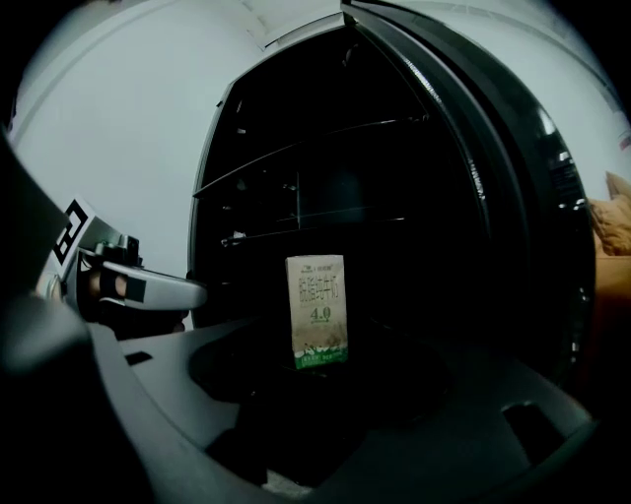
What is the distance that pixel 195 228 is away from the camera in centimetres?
20.3

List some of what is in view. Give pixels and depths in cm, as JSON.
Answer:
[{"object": "open fridge", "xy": [245, 118], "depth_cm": 28.0}]

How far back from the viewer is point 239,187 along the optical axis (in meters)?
0.192
